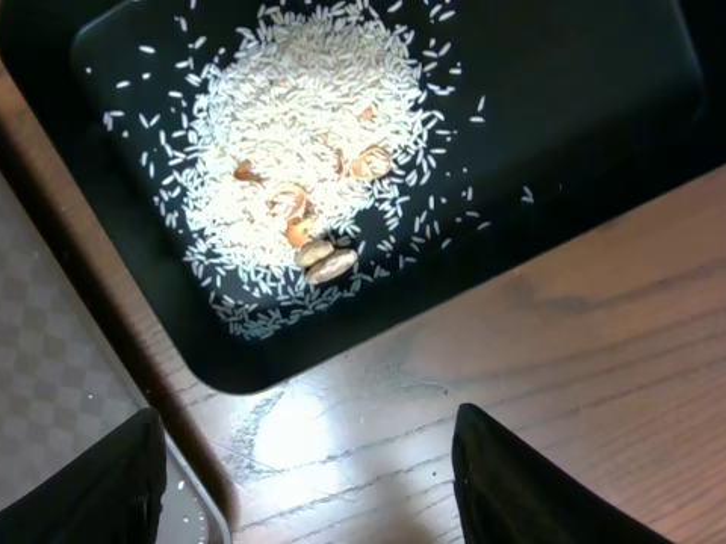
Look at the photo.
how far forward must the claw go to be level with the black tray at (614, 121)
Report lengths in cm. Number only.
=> 16.0
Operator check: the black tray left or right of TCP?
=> right
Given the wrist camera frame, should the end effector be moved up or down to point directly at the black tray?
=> up
